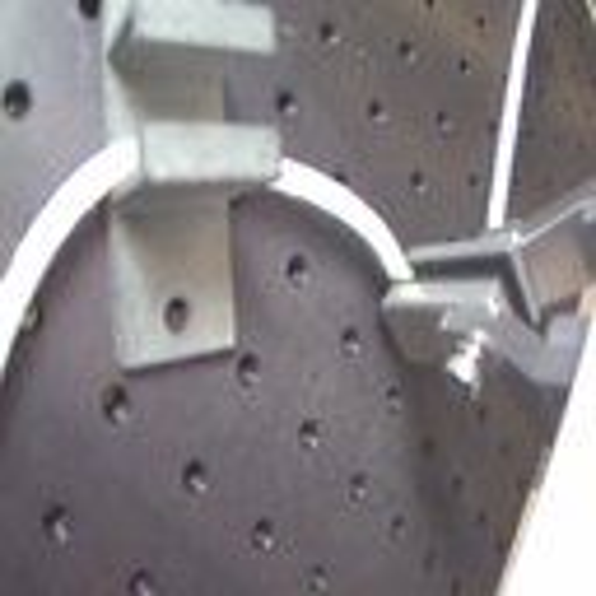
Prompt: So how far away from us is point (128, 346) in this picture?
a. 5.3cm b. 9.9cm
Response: b

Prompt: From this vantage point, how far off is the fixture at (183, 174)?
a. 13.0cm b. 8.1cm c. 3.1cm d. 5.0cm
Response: b

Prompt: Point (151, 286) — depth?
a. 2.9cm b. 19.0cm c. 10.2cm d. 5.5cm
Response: c

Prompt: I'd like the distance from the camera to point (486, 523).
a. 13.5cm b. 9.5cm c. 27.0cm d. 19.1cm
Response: d

